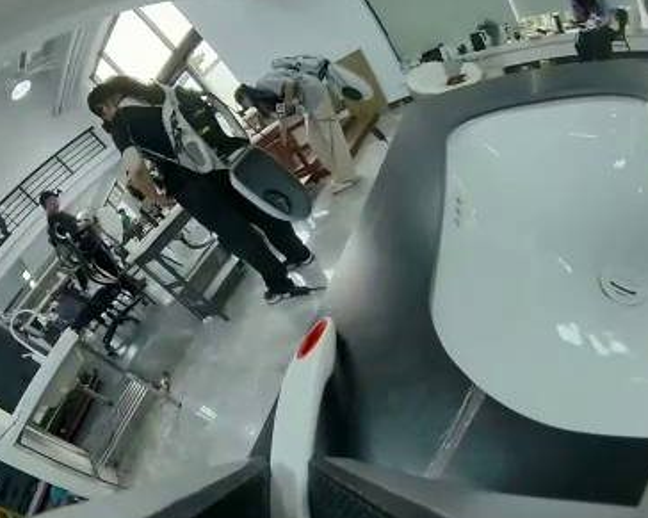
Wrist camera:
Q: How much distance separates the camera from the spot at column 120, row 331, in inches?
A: It's 84.9 inches away.
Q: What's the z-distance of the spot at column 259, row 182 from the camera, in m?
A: Its depth is about 1.351 metres.
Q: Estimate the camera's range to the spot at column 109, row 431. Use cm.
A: It's 112.9 centimetres away.
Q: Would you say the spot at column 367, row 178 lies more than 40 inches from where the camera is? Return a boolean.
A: true
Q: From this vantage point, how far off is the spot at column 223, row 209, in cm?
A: It's 137.4 centimetres away.
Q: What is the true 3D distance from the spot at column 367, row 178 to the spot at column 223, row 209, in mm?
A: approx 1564 millimetres
